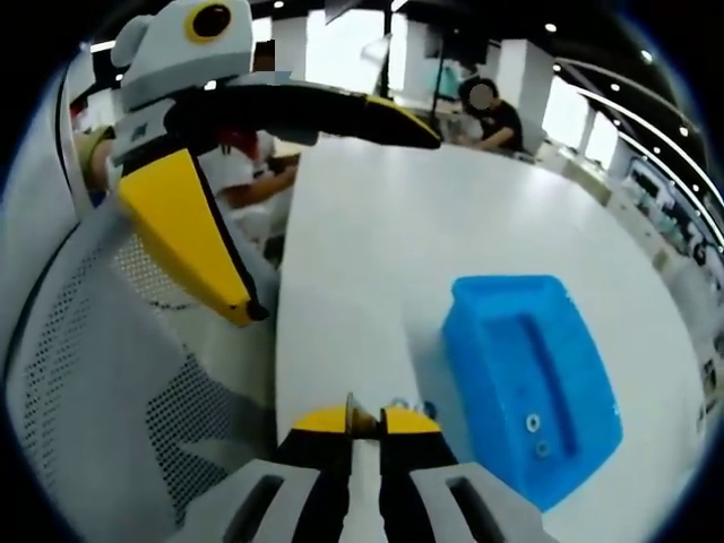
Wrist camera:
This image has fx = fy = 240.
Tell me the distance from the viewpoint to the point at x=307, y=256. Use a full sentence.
The distance from the camera to the point at x=307, y=256 is 24.7 cm.
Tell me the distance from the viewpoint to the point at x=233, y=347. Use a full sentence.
The distance from the camera to the point at x=233, y=347 is 17.8 cm.
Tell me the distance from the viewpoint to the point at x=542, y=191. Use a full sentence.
The distance from the camera to the point at x=542, y=191 is 46.9 cm.
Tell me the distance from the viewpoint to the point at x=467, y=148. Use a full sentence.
The distance from the camera to the point at x=467, y=148 is 62.0 cm.
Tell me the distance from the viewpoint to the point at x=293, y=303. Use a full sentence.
The distance from the camera to the point at x=293, y=303 is 20.6 cm.
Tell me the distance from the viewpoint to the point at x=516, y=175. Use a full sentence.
The distance from the camera to the point at x=516, y=175 is 51.1 cm.
